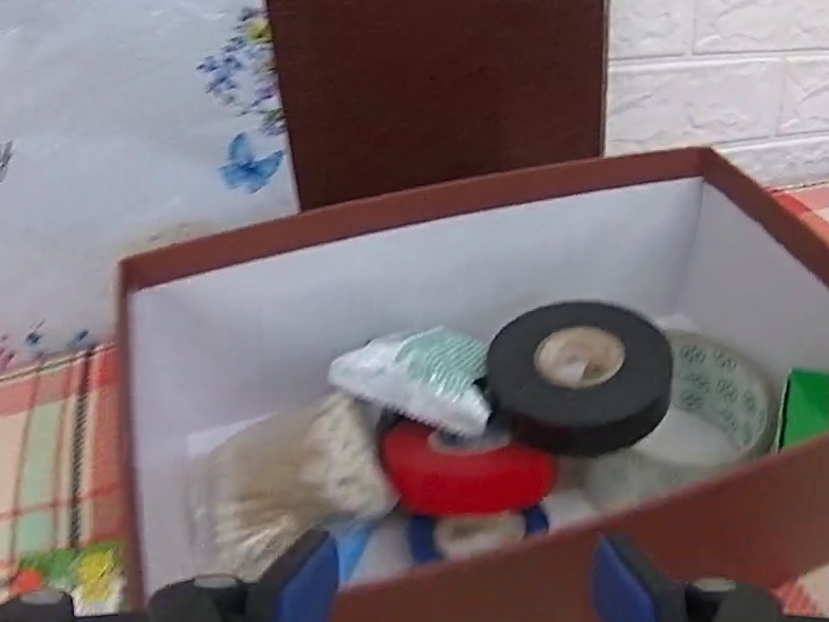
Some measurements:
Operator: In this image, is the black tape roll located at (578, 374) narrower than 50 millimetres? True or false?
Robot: False.
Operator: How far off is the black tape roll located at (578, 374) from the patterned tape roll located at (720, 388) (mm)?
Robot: It comes to 80 millimetres.
